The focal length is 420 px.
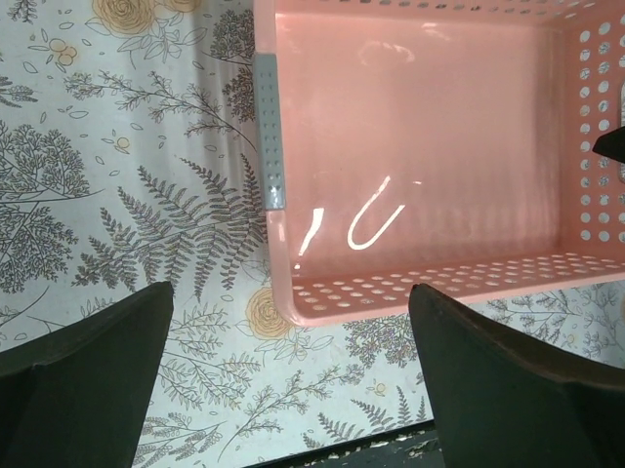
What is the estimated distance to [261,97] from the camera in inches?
8.65

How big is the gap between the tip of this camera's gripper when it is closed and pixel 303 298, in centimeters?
11.9

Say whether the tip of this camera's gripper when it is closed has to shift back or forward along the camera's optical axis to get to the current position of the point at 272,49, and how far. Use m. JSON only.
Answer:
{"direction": "forward", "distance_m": 0.063}

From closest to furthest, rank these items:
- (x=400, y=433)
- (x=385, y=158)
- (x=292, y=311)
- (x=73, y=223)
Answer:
1. (x=292, y=311)
2. (x=73, y=223)
3. (x=385, y=158)
4. (x=400, y=433)

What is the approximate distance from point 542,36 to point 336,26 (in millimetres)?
187

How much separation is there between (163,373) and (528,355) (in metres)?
0.26

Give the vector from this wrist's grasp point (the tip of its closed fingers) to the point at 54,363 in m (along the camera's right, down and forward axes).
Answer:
(-0.041, 0.004, -0.073)

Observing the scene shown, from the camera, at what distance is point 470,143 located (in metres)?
0.35

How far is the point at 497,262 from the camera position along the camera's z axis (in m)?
0.35

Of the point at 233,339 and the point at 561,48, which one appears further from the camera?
the point at 561,48

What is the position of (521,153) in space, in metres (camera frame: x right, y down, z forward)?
(0.180, -0.069, 0.365)

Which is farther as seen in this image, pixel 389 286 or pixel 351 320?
pixel 389 286

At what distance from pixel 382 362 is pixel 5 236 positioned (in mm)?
288

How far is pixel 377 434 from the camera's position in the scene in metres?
0.35

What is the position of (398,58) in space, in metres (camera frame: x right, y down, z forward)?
(0.066, -0.135, 0.325)

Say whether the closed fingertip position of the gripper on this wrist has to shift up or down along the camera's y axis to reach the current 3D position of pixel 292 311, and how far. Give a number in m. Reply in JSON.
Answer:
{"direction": "down", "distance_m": 0.023}

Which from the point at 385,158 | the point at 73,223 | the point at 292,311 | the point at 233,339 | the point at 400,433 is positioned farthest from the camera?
the point at 400,433

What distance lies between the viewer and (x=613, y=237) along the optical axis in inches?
13.28

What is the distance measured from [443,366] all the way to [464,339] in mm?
18

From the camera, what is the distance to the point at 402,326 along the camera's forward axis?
14.05 inches

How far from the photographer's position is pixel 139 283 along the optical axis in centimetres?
28.2

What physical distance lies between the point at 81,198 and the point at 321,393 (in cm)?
22.7

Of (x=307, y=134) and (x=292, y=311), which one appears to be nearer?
(x=292, y=311)

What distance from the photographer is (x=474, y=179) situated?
1.158 ft

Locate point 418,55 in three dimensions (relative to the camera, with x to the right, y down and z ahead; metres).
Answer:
(0.082, -0.140, 0.330)

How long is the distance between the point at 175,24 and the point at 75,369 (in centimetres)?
27.6

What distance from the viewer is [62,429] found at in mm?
78
